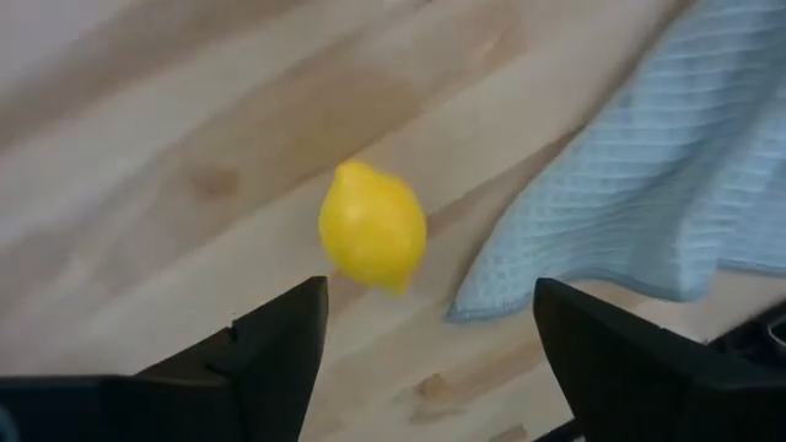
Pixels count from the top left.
Q1. I'd like to know the width of the small yellow lemon.
A1. Around 4.5 centimeters.

Q2. Depth-wise, which is further back, the small yellow lemon or the grey waffle cloth?
A2. The grey waffle cloth.

